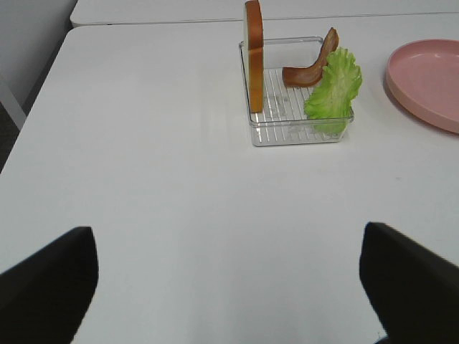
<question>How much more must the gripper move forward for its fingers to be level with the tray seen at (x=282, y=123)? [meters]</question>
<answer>0.331 meters</answer>
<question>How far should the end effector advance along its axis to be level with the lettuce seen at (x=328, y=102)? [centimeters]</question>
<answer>40.3 centimeters</answer>
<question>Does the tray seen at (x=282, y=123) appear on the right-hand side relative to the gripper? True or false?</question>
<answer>True</answer>
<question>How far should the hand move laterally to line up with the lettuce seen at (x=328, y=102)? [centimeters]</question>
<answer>Right by 15.1 centimeters</answer>
